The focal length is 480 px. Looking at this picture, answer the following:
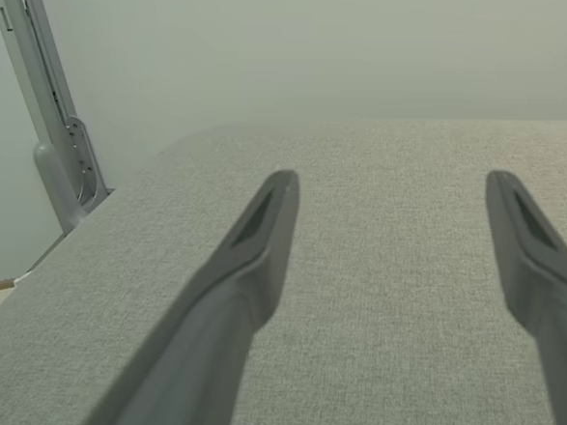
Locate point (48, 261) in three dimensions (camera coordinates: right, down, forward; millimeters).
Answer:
(-177, 36, 401)

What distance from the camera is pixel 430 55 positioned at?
73.6 centimetres

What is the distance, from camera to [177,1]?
781mm

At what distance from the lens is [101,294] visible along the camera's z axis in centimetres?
33.8

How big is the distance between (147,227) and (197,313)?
33.0cm

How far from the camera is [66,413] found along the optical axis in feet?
0.882

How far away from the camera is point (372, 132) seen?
0.476 metres

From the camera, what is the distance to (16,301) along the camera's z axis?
1.190 feet

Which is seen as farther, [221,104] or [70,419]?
[221,104]

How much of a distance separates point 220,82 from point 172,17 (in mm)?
130

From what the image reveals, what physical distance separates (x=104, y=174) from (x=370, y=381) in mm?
871

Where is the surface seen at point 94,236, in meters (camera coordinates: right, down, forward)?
(-0.146, 0.017, 0.405)

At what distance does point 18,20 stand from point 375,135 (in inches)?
23.90

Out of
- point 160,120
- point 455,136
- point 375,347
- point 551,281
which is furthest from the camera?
point 160,120

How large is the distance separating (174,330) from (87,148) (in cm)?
94.2

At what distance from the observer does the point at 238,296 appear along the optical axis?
3.22 inches

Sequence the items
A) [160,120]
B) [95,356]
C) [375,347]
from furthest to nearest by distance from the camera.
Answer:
1. [160,120]
2. [95,356]
3. [375,347]

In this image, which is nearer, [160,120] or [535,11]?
[535,11]

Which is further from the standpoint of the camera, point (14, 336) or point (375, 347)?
point (14, 336)

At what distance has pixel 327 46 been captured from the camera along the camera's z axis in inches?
30.21

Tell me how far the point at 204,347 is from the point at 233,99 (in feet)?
2.684

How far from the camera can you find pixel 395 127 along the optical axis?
48.4cm

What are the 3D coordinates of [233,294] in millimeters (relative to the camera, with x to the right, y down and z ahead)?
(-8, 13, 81)
